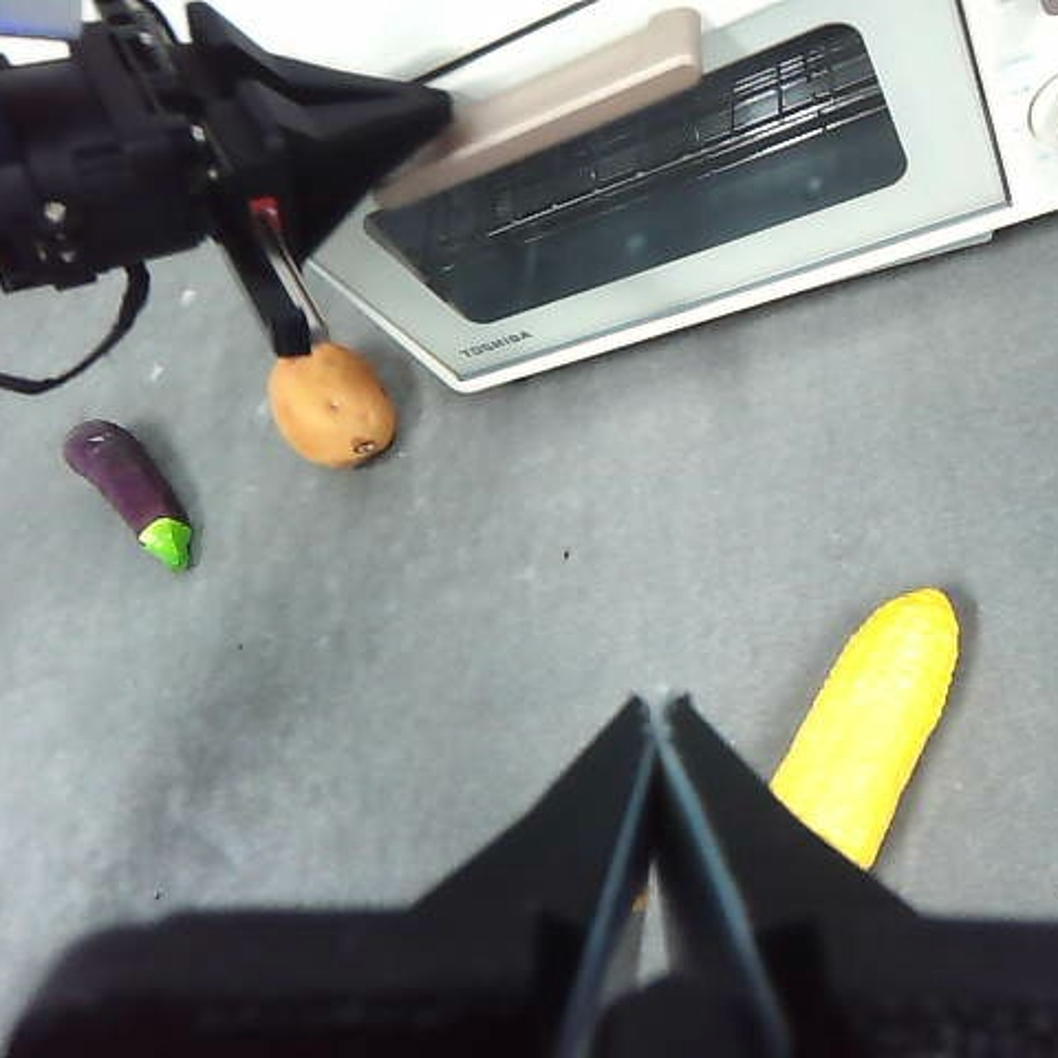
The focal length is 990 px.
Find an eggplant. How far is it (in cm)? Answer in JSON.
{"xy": [102, 450], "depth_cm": 66.2}
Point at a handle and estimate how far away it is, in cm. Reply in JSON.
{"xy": [651, 65], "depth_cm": 32.8}
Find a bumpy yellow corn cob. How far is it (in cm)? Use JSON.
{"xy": [840, 776], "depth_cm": 34.6}
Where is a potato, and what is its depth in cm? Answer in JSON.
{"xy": [331, 408], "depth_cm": 56.3}
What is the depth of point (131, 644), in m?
0.615
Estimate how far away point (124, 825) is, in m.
0.548
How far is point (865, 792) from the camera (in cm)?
34.6
